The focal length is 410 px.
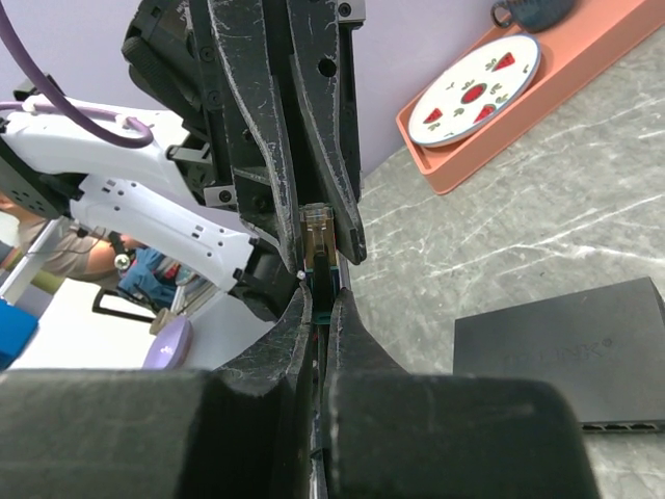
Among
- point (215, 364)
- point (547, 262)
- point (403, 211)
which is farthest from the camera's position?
point (215, 364)

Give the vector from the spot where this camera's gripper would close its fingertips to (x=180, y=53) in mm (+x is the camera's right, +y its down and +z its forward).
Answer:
(-87, -130, 84)

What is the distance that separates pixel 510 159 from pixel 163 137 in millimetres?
390

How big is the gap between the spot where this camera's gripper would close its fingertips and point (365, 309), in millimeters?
392

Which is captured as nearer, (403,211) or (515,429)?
(515,429)

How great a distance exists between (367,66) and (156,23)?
0.498 metres

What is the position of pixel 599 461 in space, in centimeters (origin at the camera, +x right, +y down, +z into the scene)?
(17.4, 14.3, 27.1)

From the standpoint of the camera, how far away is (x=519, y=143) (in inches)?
19.76

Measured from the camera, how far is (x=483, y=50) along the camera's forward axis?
0.625 metres

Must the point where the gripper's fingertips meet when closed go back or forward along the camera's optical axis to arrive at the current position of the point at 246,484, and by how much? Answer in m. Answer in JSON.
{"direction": "back", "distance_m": 0.101}

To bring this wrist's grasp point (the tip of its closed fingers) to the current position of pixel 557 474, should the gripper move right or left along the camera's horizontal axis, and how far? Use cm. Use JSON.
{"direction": "right", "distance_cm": 2.1}

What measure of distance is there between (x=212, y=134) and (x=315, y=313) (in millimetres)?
118

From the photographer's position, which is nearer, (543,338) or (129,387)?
(129,387)

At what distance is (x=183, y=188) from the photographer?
0.339 m

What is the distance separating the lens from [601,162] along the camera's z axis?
402 millimetres

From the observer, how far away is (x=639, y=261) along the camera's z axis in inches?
12.77

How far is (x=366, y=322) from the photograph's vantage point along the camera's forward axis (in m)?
0.518

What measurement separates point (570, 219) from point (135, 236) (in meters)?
0.460

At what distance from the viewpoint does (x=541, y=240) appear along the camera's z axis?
40.1cm

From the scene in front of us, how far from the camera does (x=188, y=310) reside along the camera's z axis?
1.015 metres

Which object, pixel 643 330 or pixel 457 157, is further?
pixel 457 157

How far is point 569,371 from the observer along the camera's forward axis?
291 millimetres

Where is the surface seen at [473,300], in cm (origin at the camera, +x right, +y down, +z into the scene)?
(13.7, 5.5, 41.9)

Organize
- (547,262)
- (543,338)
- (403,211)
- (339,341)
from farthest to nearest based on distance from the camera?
(403,211), (547,262), (543,338), (339,341)

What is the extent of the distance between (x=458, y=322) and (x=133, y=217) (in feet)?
1.176

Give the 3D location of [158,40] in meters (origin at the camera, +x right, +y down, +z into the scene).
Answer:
(-0.103, -0.118, 0.230)

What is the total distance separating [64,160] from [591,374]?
463 millimetres
